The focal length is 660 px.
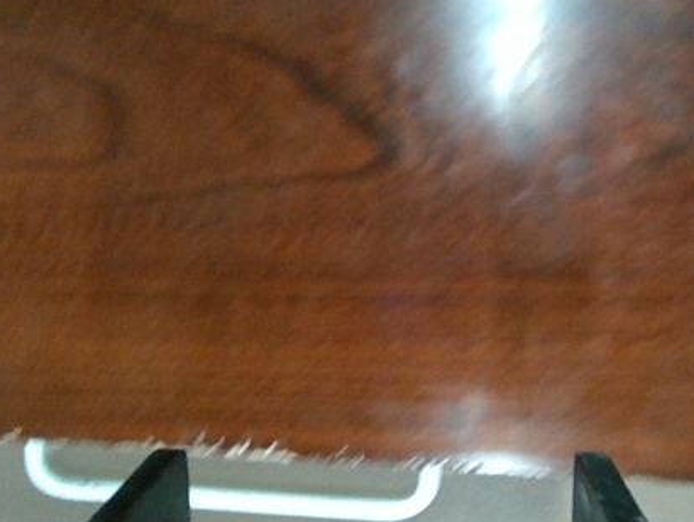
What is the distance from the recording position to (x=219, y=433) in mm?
214

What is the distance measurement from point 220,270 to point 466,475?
260 millimetres

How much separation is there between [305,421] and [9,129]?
0.447 ft

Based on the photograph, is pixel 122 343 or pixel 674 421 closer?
pixel 674 421

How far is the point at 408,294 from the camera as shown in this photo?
209 millimetres

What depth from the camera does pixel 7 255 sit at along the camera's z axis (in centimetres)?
22.5

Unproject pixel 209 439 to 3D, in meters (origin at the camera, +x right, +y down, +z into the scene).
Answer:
(-0.043, 0.056, 0.215)

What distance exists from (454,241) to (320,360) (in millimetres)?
57

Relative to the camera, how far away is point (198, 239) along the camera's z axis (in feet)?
0.714

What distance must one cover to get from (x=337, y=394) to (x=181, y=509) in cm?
6.6

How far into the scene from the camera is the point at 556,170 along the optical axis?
0.672 feet

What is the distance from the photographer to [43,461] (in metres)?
0.309

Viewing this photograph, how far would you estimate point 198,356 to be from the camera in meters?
0.216

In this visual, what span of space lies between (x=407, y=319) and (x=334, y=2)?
10.7 centimetres

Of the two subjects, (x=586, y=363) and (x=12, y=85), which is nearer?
(x=586, y=363)

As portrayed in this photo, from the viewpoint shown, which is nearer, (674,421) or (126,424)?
(674,421)

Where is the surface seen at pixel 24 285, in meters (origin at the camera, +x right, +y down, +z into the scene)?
(-0.103, 0.008, 0.224)

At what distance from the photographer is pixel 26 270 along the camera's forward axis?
22.4cm

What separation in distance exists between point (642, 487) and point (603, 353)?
25.0 centimetres

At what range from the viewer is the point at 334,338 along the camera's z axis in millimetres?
211

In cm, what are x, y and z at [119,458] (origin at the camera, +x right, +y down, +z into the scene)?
(-10.0, 8.7, 30.7)
